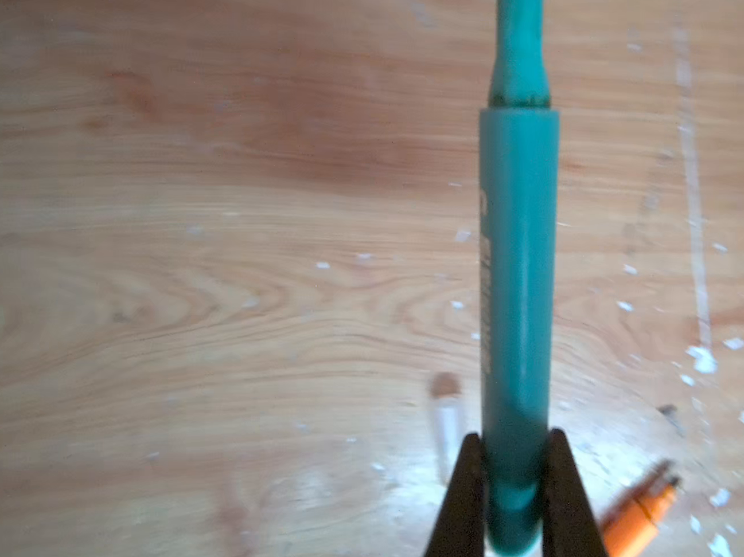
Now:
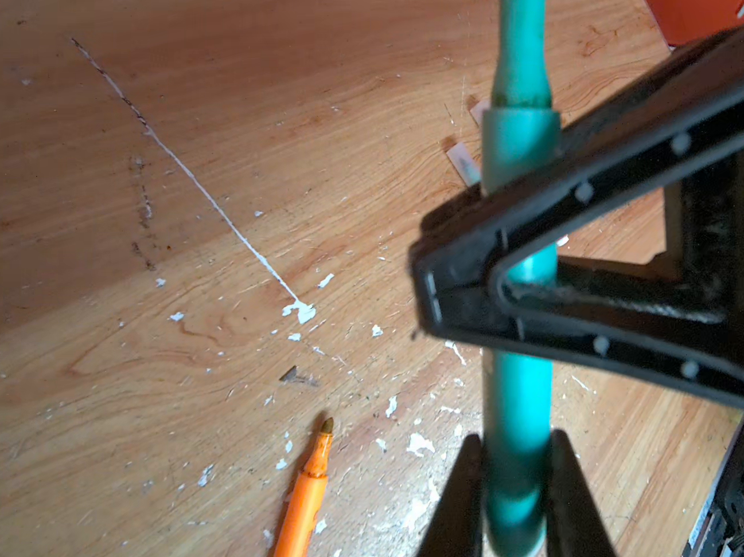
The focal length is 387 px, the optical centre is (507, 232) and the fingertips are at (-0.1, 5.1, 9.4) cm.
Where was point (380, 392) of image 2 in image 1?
[718, 477]
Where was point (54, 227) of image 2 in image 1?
[594, 184]
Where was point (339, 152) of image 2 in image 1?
out of view
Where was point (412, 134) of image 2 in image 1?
out of view
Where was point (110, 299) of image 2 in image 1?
[595, 264]
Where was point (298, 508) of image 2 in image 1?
[627, 536]
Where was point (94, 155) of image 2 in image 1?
[642, 132]
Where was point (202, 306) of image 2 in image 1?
[643, 308]
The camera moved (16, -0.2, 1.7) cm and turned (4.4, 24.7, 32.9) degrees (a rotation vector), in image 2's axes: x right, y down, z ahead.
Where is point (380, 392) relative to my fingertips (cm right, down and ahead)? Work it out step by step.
Same point in image 1: (718, 477)
Lens distortion: small
Without the rotation = (718, 477) rotated by (-4.4, -24.7, -32.9) degrees = (633, 379)
Disparity in x = 633 - 380 = 253 px
Pixels from centre = 633 - 507 = 126 px
Depth = (focal length * move right - pixels from centre * move ahead) / disparity = (387 * 16 - 126 * 1.7) / 253 = (6192 - 214.2) / 253 = 5977.8 / 253 = 23.6 cm
Right of the camera ~ -7.8 cm
Down from the camera ~ 9.1 cm
From the fingertips = (right, down, depth) - fingertips = (-7.8, 9.1, 23.6) - (-0.1, 5.1, 9.4) = (-7.7, 4.0, 14.2) cm
Between the fingers? no
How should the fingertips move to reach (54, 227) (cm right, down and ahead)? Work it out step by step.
Same point in image 1: (594, 184)
Lens distortion: small
Without the rotation = (594, 184) rotated by (-4.4, -24.7, -32.9) degrees = (402, 220)
Disparity in x = 402 - 54 = 348 px
Pixels from centre = 402 - 507 = -105 px
Depth = (focal length * move right - pixels from centre * move ahead) / disparity = (387 * 16 - (-105) * 1.7) / 348 = (6192 - (-178.5)) / 348 = 6370.5 / 348 = 18.3 cm
Right of the camera = (x - centre x) * depth / focal length = (54 - 507) * 18.3 / 387 = -21.4 cm
Down from the camera = (y - centre y) * depth / focal length = (227 - 232) * 18.3 / 387 = -0.2 cm
From the fingertips = (right, down, depth) - fingertips = (-21.4, -0.2, 18.3) - (-0.1, 5.1, 9.4) = (-21.3, -5.3, 8.9) cm
Between the fingers? no
